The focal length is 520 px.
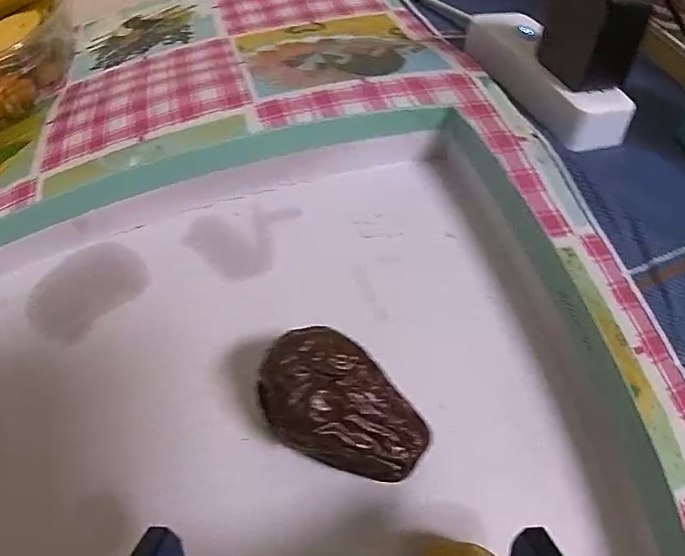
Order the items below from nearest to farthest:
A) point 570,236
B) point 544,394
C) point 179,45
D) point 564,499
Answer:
point 564,499 → point 544,394 → point 570,236 → point 179,45

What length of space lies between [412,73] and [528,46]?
74 millimetres

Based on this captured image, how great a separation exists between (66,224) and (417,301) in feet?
0.513

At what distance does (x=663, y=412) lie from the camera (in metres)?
0.167

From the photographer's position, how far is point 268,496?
0.492 feet

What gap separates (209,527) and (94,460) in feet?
0.164

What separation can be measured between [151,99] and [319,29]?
0.134m

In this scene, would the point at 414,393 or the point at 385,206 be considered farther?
the point at 385,206

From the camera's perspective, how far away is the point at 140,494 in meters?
0.150

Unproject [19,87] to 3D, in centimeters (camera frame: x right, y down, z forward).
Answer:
(-21.7, -14.6, 29.1)

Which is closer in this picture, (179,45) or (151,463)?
(151,463)

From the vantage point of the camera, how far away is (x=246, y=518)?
0.478 feet

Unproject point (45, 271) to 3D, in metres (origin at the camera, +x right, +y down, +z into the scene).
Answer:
(-0.135, -0.010, 0.210)

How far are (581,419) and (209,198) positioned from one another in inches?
6.93

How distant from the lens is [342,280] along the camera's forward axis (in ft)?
0.653

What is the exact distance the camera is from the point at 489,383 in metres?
0.173

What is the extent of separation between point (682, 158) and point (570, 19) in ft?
0.362

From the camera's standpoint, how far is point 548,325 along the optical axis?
0.585ft

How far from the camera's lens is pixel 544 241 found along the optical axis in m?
0.177

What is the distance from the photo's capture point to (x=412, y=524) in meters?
0.144

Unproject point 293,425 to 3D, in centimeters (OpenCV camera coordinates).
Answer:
(-1.4, 4.1, 13.8)

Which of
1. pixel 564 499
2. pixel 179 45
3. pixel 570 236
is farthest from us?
pixel 179 45

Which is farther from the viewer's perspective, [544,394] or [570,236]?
[570,236]
